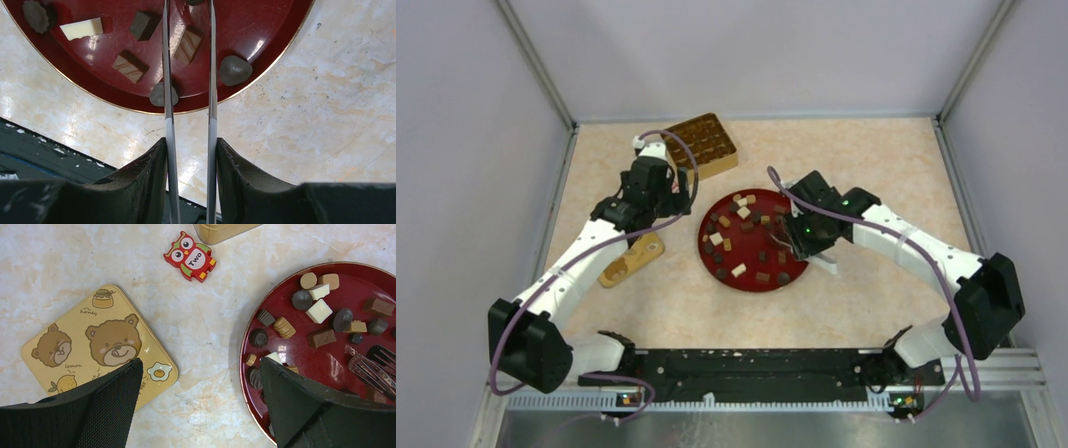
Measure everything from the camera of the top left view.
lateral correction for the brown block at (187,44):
6 mm left.
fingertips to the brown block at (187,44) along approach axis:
107 mm.
